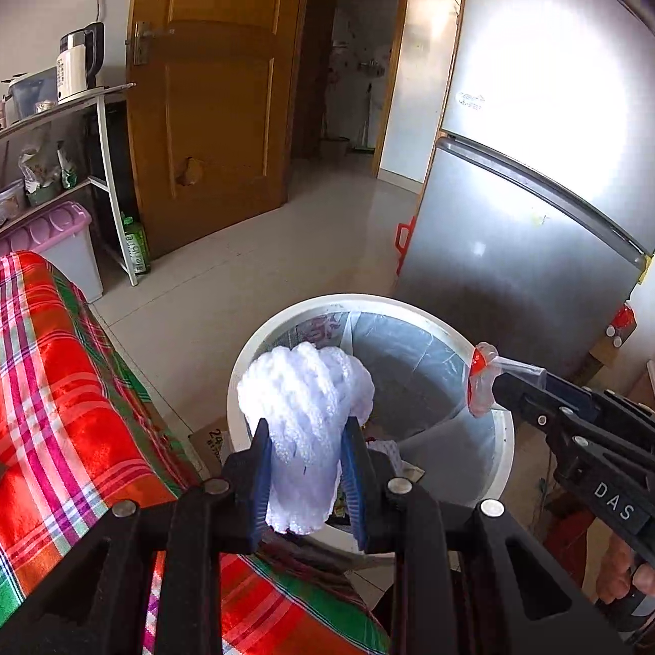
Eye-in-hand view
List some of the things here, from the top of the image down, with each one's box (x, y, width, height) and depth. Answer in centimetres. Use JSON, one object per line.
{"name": "green plastic bottle", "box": [121, 213, 29, 62], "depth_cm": 92.1}
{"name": "white trash can", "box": [227, 294, 287, 262], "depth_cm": 32.6}

